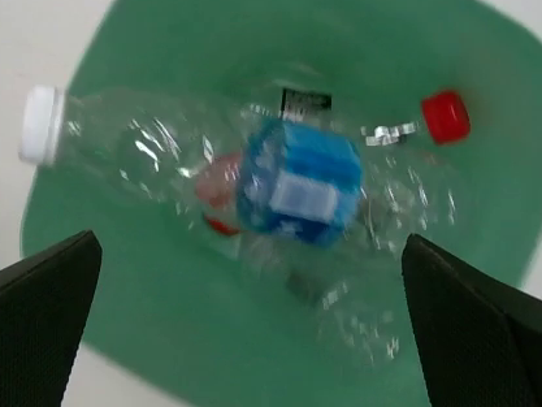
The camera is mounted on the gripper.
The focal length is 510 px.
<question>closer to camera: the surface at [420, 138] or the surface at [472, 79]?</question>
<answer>the surface at [472, 79]</answer>
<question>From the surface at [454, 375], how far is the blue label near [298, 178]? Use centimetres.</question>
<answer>around 14.2 cm</answer>
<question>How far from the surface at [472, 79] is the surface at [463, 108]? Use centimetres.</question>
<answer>around 2.7 cm</answer>
